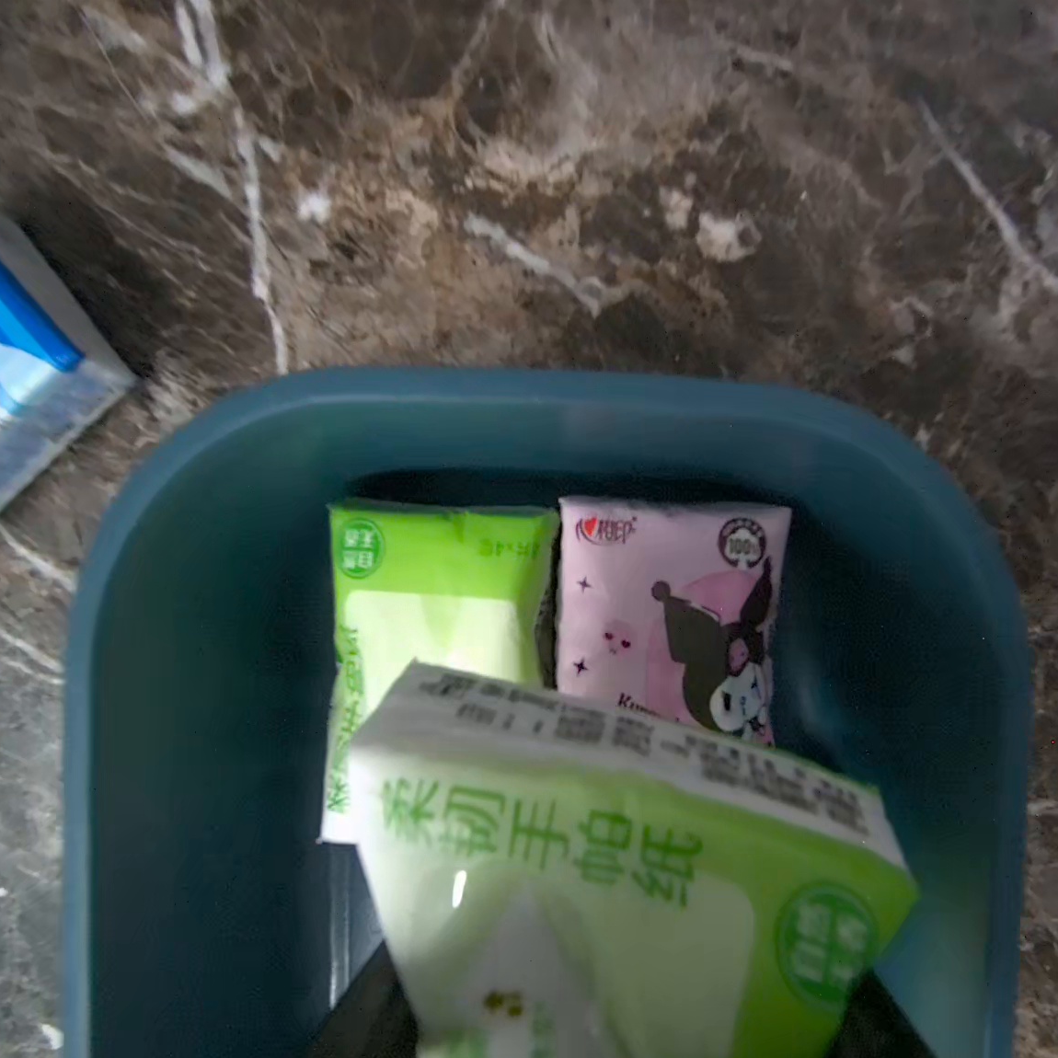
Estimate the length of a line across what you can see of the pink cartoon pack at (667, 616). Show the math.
Physical span ≈ 4.8 cm
Edges: (559, 608), (773, 625)
Span in pixels = √((773 - 559)² + (625 - 608)²) = 215 px
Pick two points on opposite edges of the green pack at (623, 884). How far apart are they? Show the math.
Physical span ≈ 6.3 cm
Edges: (369, 884), (914, 884)
Span in pixels = 914 - 369 = 545 px
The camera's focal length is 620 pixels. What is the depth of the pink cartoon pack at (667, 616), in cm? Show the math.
Depth = focal length · physical span / span in pixels = 620 · 4.8 / 215 = 13.8 cm
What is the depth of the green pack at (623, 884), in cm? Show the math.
Depth = focal length · physical span / span in pixels = 620 · 6.3 / 545 = 7.2 cm
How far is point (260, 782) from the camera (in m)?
0.148
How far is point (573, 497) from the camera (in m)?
0.144
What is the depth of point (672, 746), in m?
0.079
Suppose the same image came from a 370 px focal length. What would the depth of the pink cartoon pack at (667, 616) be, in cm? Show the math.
Depth = focal length · physical span / span in pixels = 370 · 4.8 / 215 = 8.3 cm
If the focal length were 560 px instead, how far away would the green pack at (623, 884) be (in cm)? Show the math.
Depth = focal length · physical span / span in pixels = 560 · 6.3 / 545 = 6.5 cm
